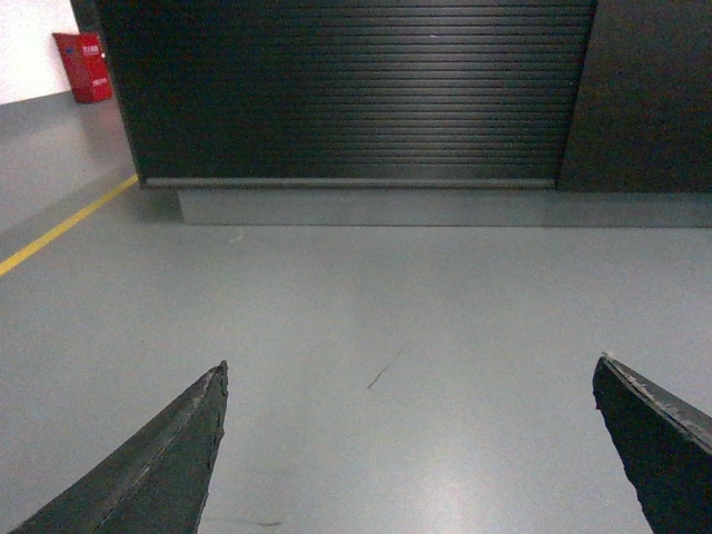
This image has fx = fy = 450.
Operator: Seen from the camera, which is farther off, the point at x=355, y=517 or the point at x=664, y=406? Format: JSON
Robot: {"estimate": "point at x=355, y=517"}
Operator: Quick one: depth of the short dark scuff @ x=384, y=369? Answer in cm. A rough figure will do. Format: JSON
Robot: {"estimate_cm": 94}
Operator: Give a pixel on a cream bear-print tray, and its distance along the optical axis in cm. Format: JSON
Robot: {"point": null, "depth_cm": null}
